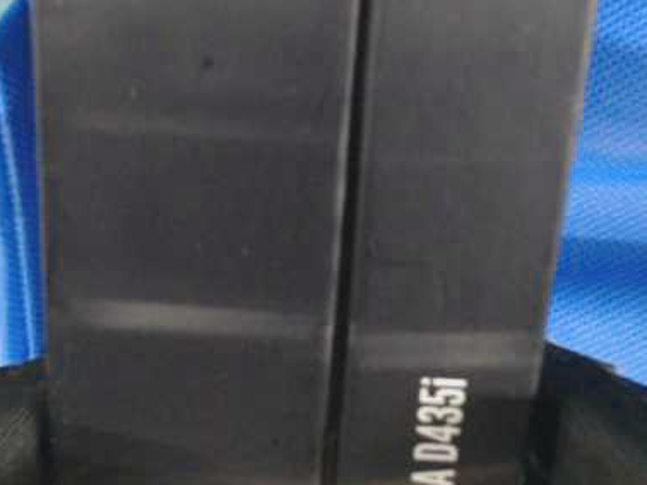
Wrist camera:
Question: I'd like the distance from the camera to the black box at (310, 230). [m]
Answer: 0.110 m

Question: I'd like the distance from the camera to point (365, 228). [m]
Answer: 0.110 m

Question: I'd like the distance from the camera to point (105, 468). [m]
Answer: 0.122 m

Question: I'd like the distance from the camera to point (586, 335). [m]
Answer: 0.205 m

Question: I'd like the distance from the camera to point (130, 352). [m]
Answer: 0.118 m

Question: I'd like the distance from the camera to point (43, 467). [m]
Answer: 0.125 m

